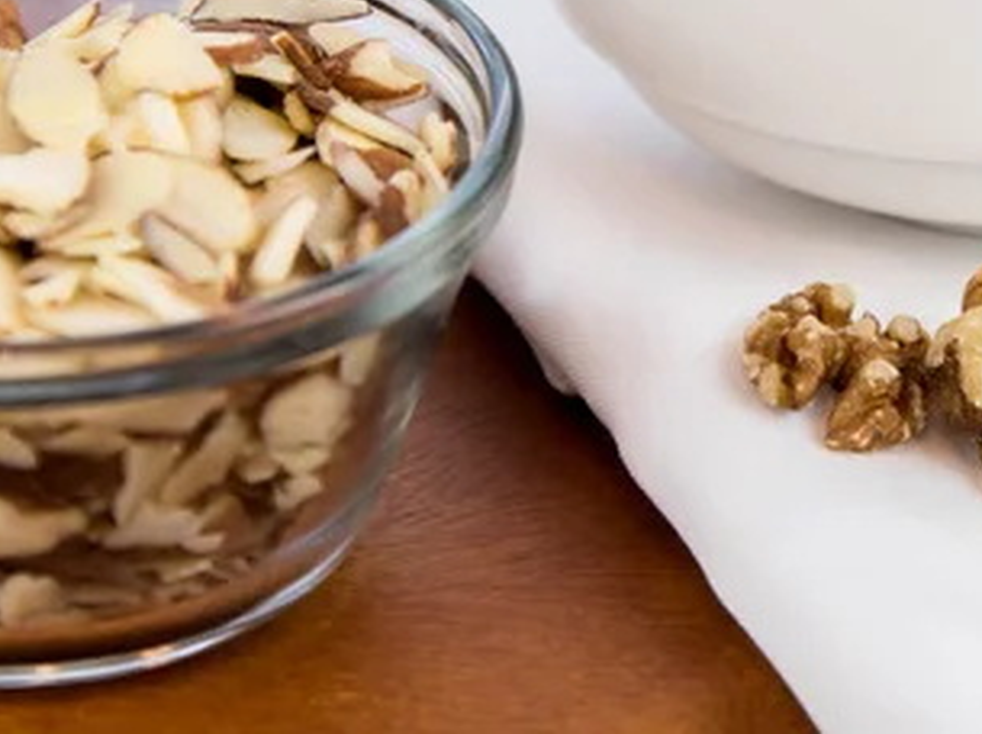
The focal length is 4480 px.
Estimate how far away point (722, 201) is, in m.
0.53
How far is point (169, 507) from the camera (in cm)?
45.3
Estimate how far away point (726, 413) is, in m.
0.49
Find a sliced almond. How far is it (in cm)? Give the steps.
Pixel: (275, 4)
Edges: (198, 4), (368, 8)
Size in the image = √((368 - 198)² + (8 - 4)²) = 170 px
Actual size ≈ 1.9 cm
Depth = focal length · actual size / size in the image = 4480 · 1.9 / 170 = 50.1 cm
